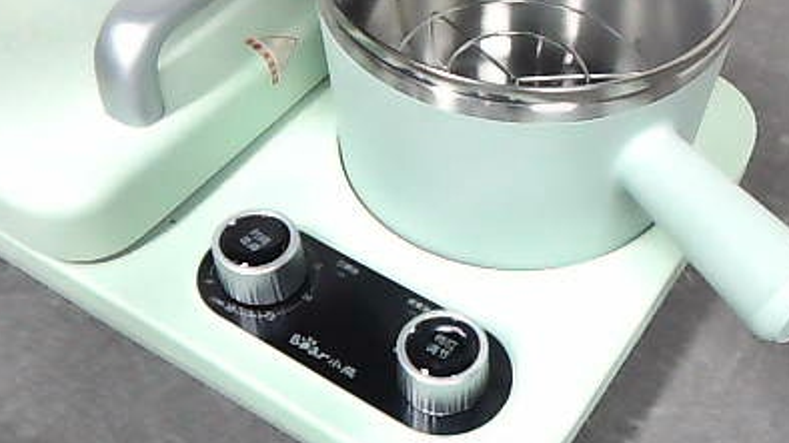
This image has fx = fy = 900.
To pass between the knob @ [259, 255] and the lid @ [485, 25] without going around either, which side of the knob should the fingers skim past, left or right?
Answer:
right
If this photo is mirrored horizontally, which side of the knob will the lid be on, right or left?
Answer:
left
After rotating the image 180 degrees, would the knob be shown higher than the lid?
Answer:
yes
